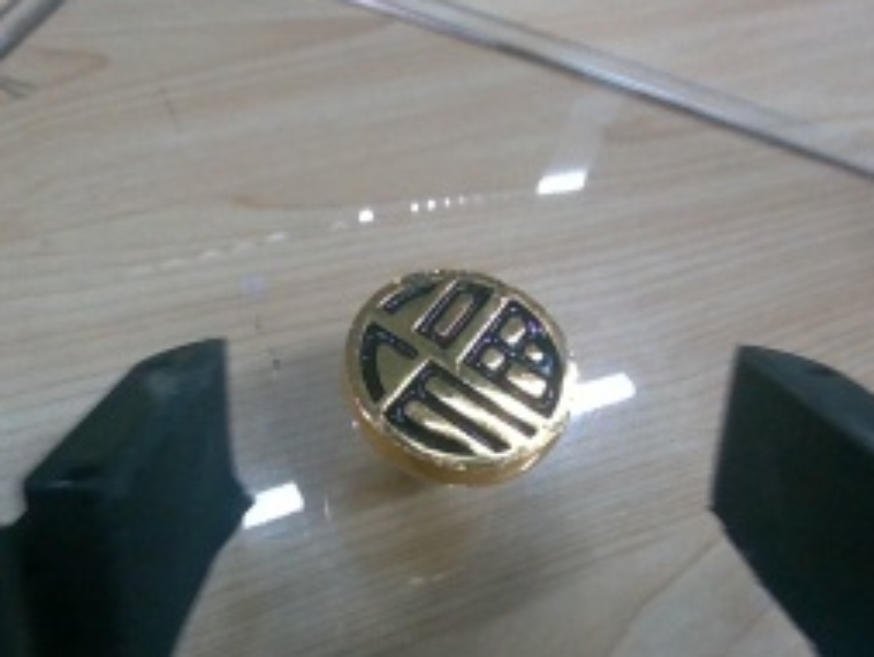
Q: Does the small gold knob measure wider than 0.01 metres across?
[A] Yes
[B] No
A: A
Q: Distance of the small gold knob from the lens?
[A] 0.01 metres
[B] 0.05 metres
[C] 0.02 metres
[D] 0.10 metres
A: D
